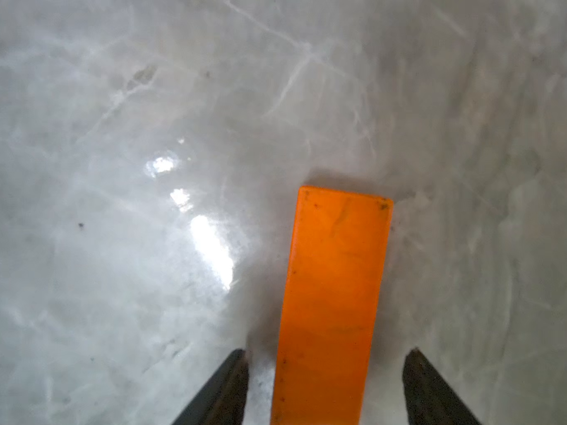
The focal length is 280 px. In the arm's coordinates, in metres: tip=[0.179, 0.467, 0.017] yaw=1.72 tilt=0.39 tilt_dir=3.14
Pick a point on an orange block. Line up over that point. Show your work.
Orange block: pixel (332, 303)
Spot straight below the gripper: (325, 366)
Error right in the picture ≈ 0.002 m
Error up in the picture ≈ 0.024 m
Picture right, in the arm's axes = (cos(yaw), sin(yaw)) = (cos(1.72), sin(1.72)) = (-0.149, 0.989)
Picture up, in the arm's axes = (-sin(yaw), cos(yaw)) = (-0.989, -0.149)
Move = error right × picture right + error up × picture up = 0.002 × (-0.149, 0.989) + 0.024 × (-0.989, -0.149) = (-0.024, -0.002) m
Goal = tip + move = (0.179, 0.467) + (-0.024, -0.002) = (0.155, 0.465) m
Length of the move = √((-0.024)² + (-0.002)²) = 0.024 m
Lined up before the move (within 0.02 m)? 0.024 ≥ 0.02, so no
